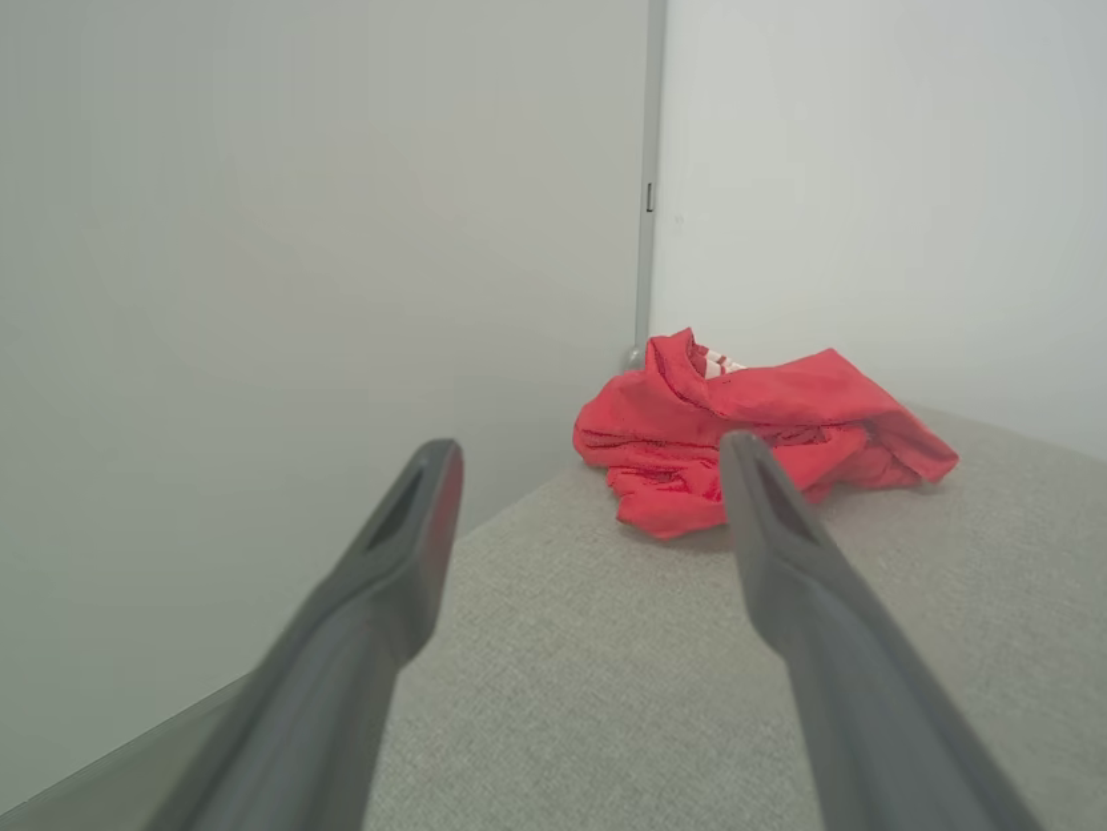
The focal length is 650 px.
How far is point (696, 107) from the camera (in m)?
0.78
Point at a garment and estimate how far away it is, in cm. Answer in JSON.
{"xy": [845, 437], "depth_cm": 36.8}
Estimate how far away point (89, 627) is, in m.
0.48
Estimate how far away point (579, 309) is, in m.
0.81
